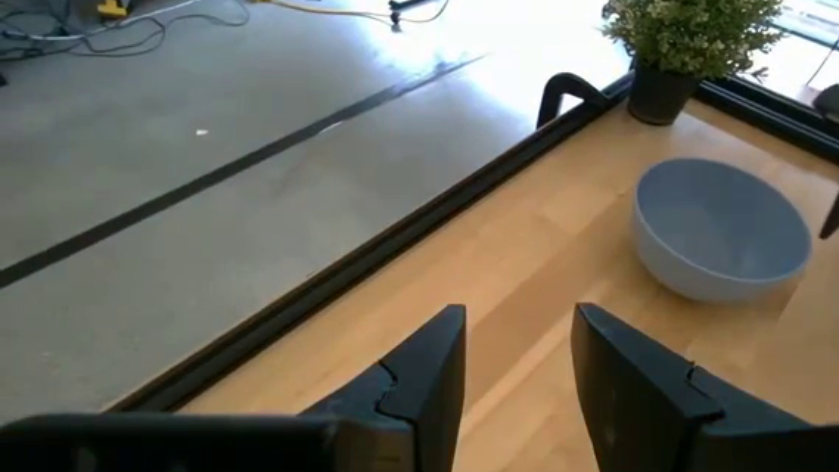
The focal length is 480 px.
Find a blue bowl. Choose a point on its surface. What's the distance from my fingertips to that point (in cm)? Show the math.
Where the fingertips would meet: pixel (520, 328), depth: about 11.0 cm
Blue bowl: pixel (723, 232), depth: about 46.7 cm
Ahead = object depth - fingertip depth = 46.7 - 11.0 = 35.7 cm
Right of the fingertips: about 23.3 cm
Down from the fingertips: about -3.2 cm
Total distance = sqrt(ahead^2 + right^2 + down^2) = sqrt(35.7^2 + 23.3^2 + (-3.2)^2) = 42.8 cm
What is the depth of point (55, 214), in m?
1.576
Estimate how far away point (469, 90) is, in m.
2.273
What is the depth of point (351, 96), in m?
2.171
